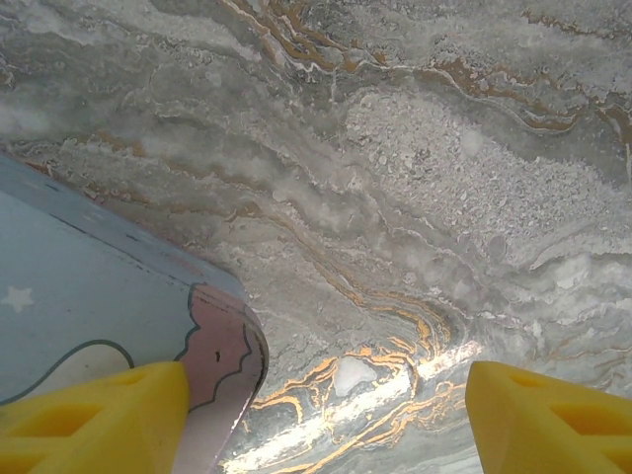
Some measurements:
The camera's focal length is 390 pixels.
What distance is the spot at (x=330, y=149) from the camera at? 17.5 cm
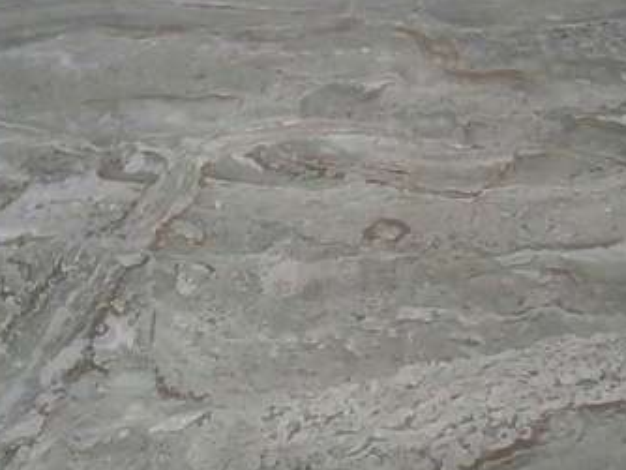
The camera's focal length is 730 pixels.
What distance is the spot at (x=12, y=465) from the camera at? 20.1 cm
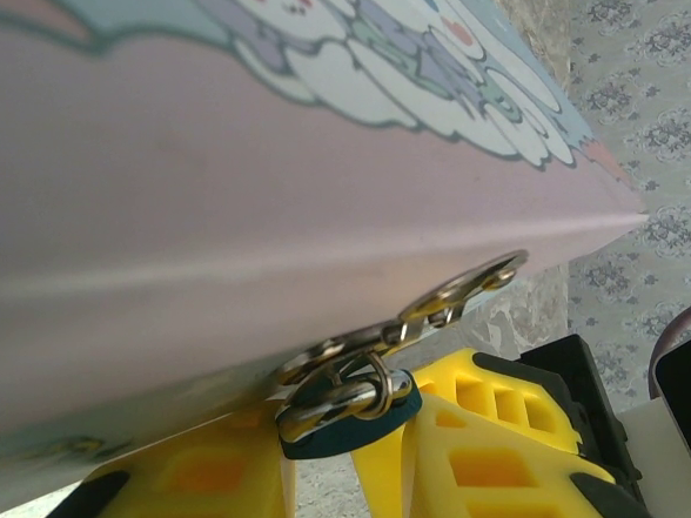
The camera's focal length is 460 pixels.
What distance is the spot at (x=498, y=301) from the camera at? 38.8 cm
